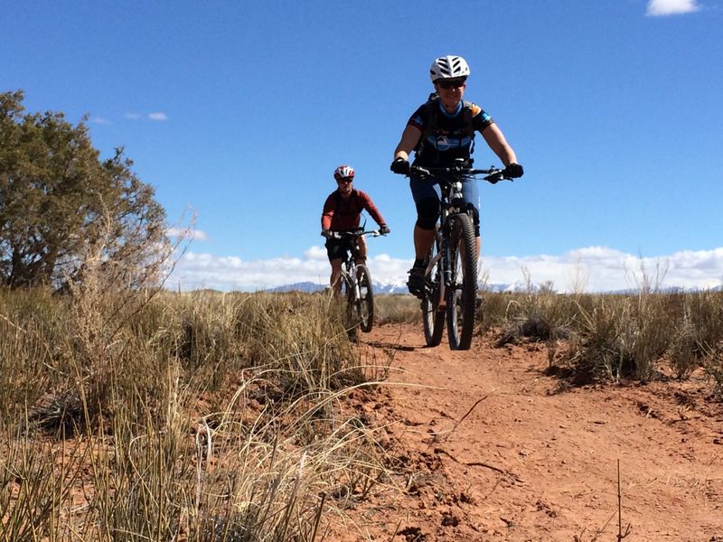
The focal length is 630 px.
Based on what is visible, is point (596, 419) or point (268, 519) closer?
point (268, 519)

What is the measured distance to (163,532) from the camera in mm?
2041

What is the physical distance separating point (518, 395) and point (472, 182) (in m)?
1.91

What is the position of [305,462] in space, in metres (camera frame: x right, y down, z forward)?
(-0.22, 0.75, 2.48)

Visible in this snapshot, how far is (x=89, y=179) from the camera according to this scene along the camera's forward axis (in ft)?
74.4

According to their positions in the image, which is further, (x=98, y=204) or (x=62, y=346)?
(x=98, y=204)

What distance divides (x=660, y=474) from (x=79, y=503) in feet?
10.7

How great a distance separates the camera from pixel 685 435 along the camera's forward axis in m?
4.71

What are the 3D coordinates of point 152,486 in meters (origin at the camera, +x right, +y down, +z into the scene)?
(-0.69, 0.72, 2.11)

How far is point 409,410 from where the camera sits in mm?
4309

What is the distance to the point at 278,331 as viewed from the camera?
4910 mm

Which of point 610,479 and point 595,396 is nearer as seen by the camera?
point 610,479

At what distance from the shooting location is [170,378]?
2867 mm

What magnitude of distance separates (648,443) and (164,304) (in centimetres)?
457

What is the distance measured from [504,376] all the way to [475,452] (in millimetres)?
3267

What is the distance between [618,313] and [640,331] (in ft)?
2.78

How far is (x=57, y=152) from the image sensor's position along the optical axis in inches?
898

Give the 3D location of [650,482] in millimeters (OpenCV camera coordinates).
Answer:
(1674, 1229, 3676)

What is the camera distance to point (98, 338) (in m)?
3.96

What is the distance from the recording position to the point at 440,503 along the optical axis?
2.97 metres

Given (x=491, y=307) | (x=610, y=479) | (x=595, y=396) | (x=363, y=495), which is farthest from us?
(x=491, y=307)

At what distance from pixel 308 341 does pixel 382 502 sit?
1.97 metres

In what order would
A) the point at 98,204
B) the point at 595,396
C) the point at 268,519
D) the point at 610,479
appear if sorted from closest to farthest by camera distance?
the point at 268,519 → the point at 610,479 → the point at 595,396 → the point at 98,204
